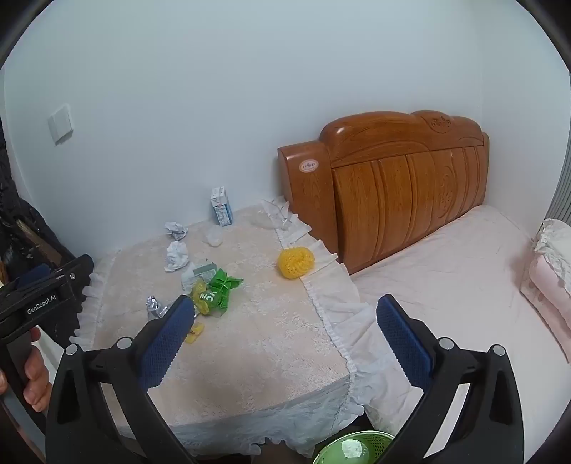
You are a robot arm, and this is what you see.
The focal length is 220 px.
Give the depth of point x=435, y=134 relative to the camera. Report lengths in m. A rough figure will do. Tell me briefly.
Answer: 0.70 m or so.
What's the camera depth reading for point x=353, y=157? Report lengths in m. A rough figure will do. Tell me briefly.
Answer: Somewhere near 0.64 m.
Where along the depth axis is point x=372, y=67, counting from the camera? Report lengths in m. A rough figure will do. Tell me briefly.
Answer: Roughly 0.55 m from the viewpoint.
distance from camera to point x=244, y=222? Report lengths in m. A rough figure will do. Tell me briefly.
Answer: Looks like 0.66 m.
Find the depth of point x=119, y=113. Report lengths in m. A rough figure will do. Tell me briefly.
Answer: Its depth is about 0.40 m.
